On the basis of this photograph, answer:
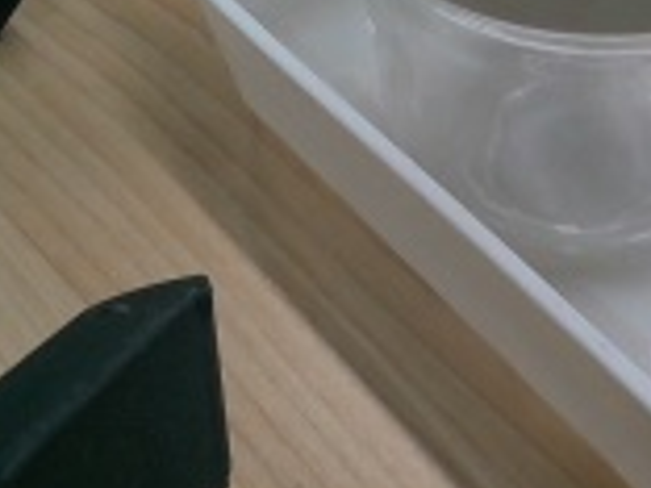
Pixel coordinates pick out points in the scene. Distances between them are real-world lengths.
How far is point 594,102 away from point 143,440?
0.090 meters

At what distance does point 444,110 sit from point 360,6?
3.27 inches

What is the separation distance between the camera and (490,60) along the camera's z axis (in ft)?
0.458

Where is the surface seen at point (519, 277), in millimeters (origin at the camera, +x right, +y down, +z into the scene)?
(28, 5, 127)

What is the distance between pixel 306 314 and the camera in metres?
0.193

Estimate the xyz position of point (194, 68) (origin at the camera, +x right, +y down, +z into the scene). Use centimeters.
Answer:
(-3.1, -4.4, 24.5)

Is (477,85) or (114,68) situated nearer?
(477,85)

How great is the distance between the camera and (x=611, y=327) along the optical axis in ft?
0.575

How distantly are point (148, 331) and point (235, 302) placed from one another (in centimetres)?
11.4

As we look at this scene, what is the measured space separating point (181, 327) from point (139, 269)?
122 mm

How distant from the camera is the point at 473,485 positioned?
163mm

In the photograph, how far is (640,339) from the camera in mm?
172

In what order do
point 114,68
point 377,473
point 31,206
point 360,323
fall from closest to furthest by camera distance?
1. point 377,473
2. point 360,323
3. point 31,206
4. point 114,68

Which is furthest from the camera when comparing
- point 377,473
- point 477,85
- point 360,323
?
point 360,323

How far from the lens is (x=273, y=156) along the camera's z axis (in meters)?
0.222

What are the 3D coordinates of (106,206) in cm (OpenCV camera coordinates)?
(-4.7, -0.8, 22.0)

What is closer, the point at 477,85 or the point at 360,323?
the point at 477,85

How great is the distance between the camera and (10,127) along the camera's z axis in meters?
0.241

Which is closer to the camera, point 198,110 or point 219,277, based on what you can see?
point 219,277

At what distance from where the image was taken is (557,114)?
0.472 feet

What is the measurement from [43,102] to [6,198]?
1.20 inches

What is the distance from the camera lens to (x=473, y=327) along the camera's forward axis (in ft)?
0.562

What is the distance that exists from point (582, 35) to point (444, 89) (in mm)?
33
